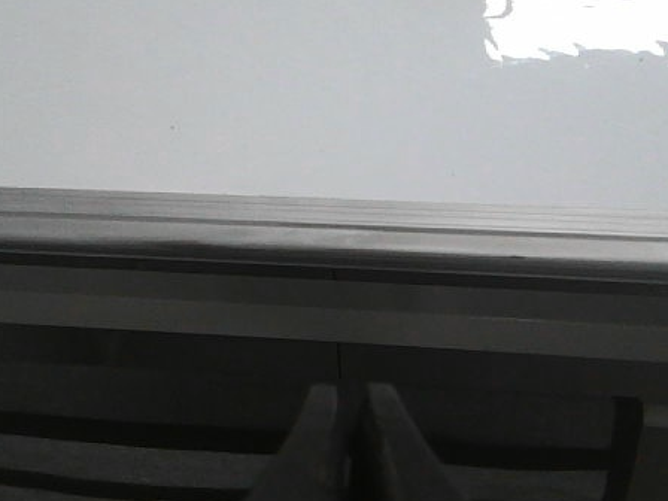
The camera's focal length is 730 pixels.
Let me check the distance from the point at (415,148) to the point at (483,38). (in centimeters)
4.5 centimeters.
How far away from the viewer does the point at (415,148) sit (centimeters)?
25.0 centimeters.
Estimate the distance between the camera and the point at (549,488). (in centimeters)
36.3 centimeters.
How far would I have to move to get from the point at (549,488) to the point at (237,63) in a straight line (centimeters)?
25.1 centimeters.
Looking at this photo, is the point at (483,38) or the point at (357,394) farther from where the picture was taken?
The point at (483,38).
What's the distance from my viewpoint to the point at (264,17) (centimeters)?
26.4 centimeters.
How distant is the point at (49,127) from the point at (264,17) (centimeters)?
8.8 centimeters.
